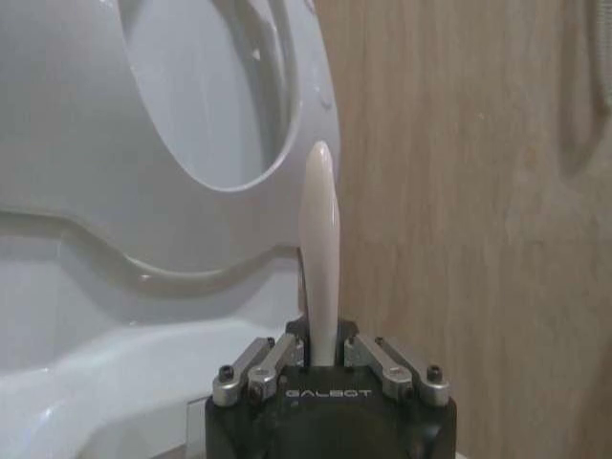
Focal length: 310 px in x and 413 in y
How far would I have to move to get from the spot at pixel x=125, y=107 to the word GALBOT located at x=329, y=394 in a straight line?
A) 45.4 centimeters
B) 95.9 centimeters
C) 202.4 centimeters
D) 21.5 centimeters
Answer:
D) 21.5 centimeters
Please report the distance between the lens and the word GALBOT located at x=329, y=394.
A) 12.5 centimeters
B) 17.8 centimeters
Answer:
A) 12.5 centimeters
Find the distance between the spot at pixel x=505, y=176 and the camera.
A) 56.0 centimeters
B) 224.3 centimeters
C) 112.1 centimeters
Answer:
A) 56.0 centimeters
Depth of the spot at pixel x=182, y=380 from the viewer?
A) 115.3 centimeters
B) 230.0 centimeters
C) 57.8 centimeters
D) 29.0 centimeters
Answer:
D) 29.0 centimeters
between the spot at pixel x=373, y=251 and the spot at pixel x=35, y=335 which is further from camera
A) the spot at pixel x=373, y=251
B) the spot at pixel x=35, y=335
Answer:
A) the spot at pixel x=373, y=251
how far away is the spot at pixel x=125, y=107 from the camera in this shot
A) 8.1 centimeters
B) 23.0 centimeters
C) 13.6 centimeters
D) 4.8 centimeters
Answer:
B) 23.0 centimeters
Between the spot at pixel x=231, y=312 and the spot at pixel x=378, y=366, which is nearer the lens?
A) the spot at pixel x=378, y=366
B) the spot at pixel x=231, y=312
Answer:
A) the spot at pixel x=378, y=366
